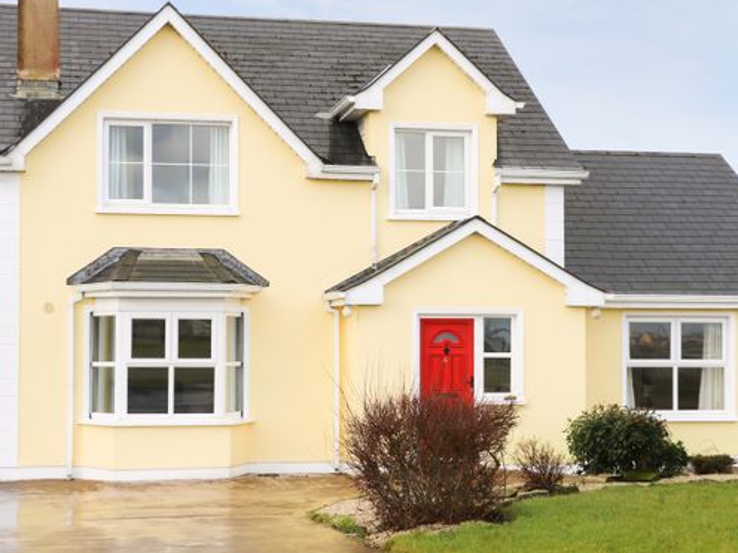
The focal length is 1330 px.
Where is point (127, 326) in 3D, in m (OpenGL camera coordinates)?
(-3.84, -0.79, -21.23)

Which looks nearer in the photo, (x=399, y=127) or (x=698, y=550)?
(x=698, y=550)

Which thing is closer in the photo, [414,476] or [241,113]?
[414,476]

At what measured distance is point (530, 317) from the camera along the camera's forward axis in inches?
875

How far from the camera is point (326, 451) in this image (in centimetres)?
2285

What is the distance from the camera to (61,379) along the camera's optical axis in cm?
2194

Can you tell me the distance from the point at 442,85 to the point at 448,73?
236 millimetres

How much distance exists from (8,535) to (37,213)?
323 inches

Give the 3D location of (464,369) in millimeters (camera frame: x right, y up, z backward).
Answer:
(1603, -1554, -22171)

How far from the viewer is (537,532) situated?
13.7 metres

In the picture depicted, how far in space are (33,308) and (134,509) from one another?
18.4ft

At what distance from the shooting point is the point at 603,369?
23.8m

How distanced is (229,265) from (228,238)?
54cm

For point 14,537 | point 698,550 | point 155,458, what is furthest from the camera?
point 155,458

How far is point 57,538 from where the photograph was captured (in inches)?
583

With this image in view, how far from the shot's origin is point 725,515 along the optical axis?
14936mm

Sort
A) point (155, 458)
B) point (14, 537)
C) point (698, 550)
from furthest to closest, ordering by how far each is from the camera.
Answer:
point (155, 458) > point (14, 537) > point (698, 550)

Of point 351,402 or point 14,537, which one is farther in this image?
point 351,402

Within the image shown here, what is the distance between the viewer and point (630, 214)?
25775 millimetres

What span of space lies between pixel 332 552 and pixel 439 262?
29.6ft

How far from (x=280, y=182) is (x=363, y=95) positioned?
81.7 inches

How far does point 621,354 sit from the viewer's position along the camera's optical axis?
24.0m

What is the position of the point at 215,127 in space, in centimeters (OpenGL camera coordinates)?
(-264, 256, -2290)
